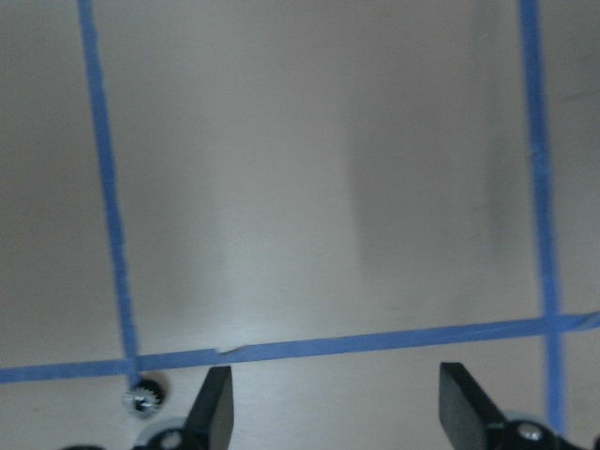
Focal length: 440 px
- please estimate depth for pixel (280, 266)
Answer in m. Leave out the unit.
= 0.255
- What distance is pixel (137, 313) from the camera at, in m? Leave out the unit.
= 0.267
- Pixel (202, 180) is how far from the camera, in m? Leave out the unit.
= 0.256
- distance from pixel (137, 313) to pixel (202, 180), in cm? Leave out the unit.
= 9.2
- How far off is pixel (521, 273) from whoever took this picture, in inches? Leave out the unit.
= 9.5
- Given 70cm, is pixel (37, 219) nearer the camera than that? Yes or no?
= Yes.
